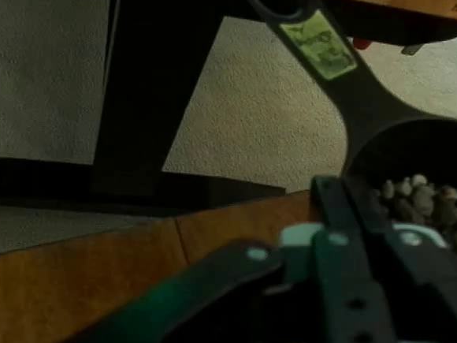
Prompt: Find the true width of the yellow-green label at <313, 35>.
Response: approx. 1.3 centimetres

